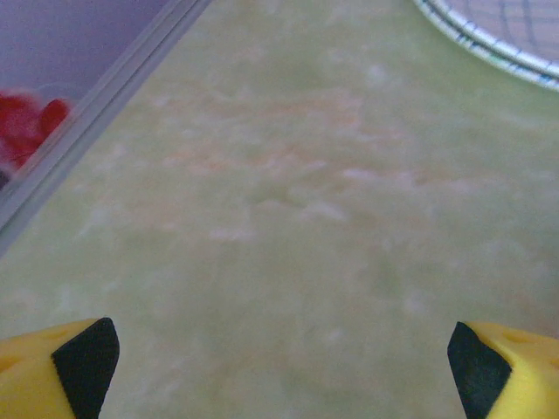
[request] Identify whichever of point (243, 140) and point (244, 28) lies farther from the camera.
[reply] Point (244, 28).
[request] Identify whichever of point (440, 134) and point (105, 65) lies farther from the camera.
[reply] Point (105, 65).
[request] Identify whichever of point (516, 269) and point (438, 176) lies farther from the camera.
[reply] Point (438, 176).
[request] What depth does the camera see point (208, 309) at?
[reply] Around 0.150 metres.
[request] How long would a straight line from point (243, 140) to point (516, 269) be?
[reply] Around 0.142 metres.
